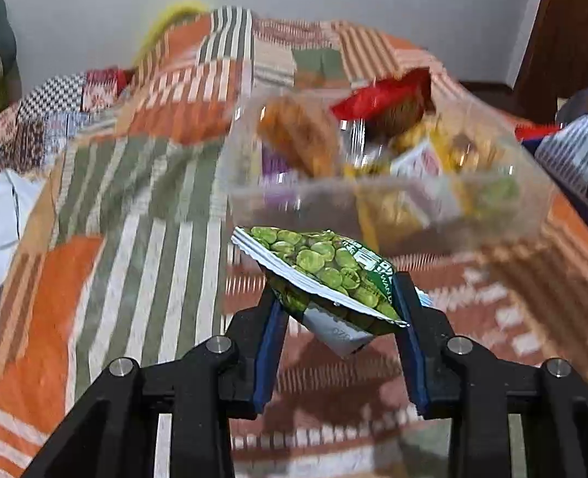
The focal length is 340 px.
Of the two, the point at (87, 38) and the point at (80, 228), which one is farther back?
point at (87, 38)
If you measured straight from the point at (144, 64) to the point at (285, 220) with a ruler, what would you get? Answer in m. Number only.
0.693
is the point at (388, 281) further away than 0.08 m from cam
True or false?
True.
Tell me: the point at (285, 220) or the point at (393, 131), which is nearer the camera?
point at (285, 220)
